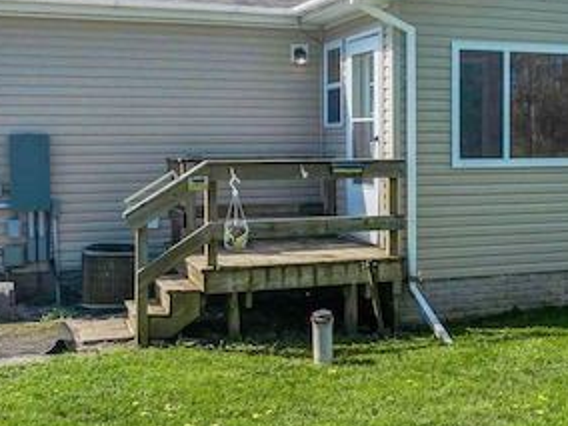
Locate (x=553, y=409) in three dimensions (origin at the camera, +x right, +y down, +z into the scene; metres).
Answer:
(1.62, 1.19, 5.10)

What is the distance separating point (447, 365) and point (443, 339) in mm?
768

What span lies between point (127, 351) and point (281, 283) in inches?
51.0

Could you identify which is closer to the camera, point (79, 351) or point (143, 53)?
point (79, 351)

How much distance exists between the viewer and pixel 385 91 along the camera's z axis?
7647 millimetres

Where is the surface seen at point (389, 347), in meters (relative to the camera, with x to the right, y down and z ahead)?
(0.84, 1.06, 6.88)

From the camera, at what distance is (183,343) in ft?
23.0

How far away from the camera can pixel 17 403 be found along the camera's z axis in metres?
5.49

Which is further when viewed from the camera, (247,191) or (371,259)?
(247,191)

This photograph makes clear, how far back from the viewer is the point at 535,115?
7.82 metres

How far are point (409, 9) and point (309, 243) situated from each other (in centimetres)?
248

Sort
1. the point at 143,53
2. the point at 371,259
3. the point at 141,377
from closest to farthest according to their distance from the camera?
the point at 141,377, the point at 371,259, the point at 143,53

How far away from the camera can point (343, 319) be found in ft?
25.8

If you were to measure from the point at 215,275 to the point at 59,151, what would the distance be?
8.91 ft

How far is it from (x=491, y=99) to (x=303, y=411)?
375cm

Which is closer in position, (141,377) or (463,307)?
(141,377)

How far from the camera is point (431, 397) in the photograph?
17.8 feet

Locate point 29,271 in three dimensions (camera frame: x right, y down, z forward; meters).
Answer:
(-2.46, 0.56, 8.91)

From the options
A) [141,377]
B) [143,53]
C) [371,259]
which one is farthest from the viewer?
[143,53]

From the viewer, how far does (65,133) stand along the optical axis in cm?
885

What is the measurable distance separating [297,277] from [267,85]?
9.28ft

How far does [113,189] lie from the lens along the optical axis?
29.6ft

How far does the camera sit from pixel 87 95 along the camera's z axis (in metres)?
8.87
